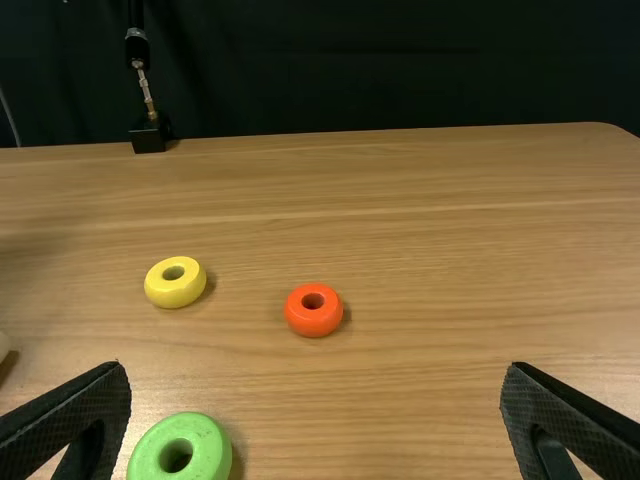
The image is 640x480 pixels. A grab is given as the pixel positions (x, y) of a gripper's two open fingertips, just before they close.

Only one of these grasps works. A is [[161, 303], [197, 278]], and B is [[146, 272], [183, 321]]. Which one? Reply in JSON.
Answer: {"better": "B", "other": "too_narrow"}

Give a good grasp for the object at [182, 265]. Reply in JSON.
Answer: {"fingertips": [[135, 303], [218, 274]]}

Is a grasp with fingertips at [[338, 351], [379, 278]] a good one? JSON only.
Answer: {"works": false, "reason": "slips"}

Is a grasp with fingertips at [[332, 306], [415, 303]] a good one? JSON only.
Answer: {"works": false, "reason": "finger_hits_object"}

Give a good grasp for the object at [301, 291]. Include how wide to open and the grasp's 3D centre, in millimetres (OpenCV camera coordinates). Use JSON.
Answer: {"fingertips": [[271, 319], [357, 315]], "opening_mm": 65, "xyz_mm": [1, 57, 294]}

